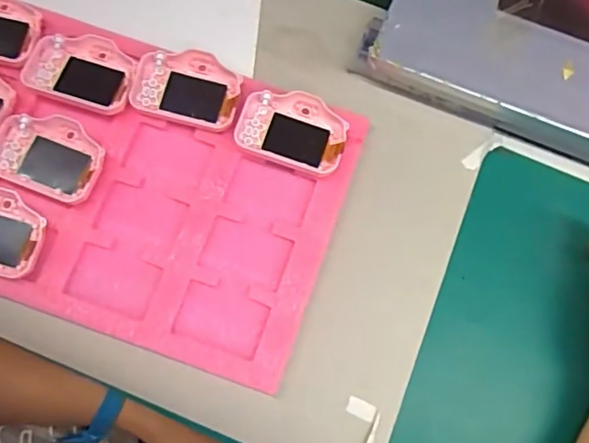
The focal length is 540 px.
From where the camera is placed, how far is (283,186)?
1.415 ft

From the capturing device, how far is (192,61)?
1.450 feet

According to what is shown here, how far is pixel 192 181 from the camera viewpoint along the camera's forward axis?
16.93 inches

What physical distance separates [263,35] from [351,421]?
0.324 meters

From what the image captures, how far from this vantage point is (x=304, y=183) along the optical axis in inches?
17.04

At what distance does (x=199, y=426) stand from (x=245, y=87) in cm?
26.2

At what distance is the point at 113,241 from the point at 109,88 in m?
0.124

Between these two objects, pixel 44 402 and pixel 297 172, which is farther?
pixel 44 402

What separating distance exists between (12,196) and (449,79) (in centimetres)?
34.6

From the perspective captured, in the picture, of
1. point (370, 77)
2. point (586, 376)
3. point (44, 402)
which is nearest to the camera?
point (586, 376)

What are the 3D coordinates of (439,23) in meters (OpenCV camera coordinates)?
(0.114, -0.156, 0.427)

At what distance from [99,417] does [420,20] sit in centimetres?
45.5

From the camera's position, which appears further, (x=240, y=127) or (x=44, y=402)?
(x=44, y=402)

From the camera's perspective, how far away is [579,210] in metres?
0.432

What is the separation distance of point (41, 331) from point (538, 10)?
1.516 ft

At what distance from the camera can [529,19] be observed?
43.6cm

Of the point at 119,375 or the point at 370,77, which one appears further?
the point at 370,77

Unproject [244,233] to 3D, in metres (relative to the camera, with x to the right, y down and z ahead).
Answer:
(-0.039, 0.010, 0.421)

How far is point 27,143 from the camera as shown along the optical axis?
43.0cm

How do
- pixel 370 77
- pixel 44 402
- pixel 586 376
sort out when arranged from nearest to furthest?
pixel 586 376, pixel 370 77, pixel 44 402

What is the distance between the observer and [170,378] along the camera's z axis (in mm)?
400

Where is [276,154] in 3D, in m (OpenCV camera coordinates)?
(-0.014, -0.052, 0.423)

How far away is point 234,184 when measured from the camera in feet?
1.410
